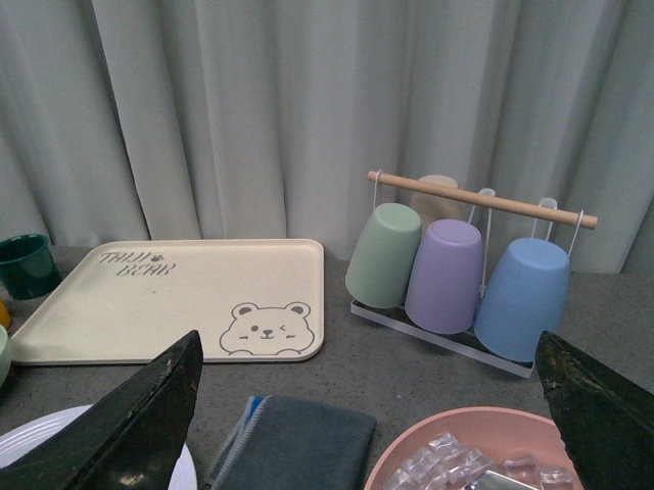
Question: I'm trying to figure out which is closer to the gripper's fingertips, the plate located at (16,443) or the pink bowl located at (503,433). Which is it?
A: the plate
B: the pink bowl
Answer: B

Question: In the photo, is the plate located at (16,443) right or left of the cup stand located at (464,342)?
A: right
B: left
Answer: B

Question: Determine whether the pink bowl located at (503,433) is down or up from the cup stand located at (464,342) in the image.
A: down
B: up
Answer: A

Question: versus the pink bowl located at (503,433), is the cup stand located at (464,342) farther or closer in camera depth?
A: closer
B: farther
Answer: B

